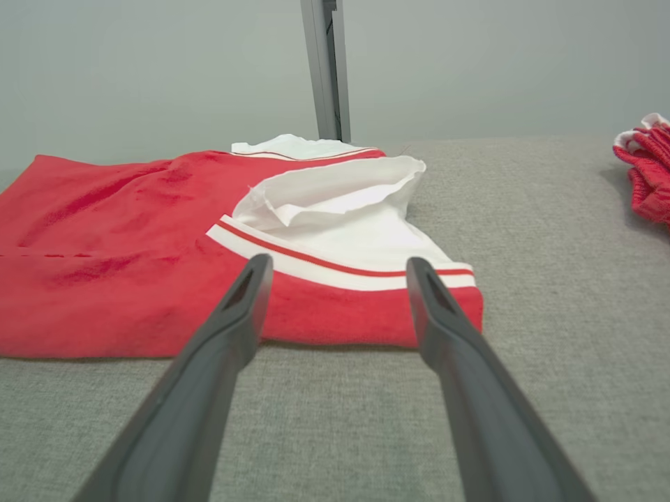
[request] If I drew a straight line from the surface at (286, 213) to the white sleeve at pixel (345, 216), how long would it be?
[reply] Somewhere around 3.4 cm.
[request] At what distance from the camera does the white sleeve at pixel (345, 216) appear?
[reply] Around 19.8 cm.
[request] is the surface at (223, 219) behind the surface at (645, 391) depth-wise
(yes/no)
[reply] yes
